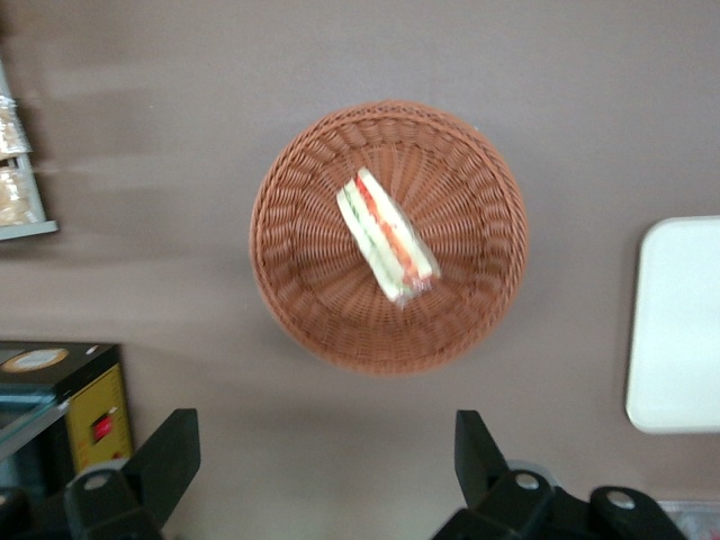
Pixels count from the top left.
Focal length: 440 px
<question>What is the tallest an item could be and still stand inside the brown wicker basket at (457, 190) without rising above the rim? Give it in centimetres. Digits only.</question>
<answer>4.8</answer>
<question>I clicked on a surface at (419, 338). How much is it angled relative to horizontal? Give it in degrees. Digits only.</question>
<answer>52</answer>
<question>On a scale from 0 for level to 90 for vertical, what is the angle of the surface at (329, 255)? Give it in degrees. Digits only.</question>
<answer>2</answer>
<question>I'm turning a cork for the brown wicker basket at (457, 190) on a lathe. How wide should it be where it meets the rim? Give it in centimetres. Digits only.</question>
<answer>27.2</answer>
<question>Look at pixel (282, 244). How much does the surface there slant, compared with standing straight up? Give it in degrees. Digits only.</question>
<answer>31</answer>
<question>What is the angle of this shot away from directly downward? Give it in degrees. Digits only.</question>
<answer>13</answer>
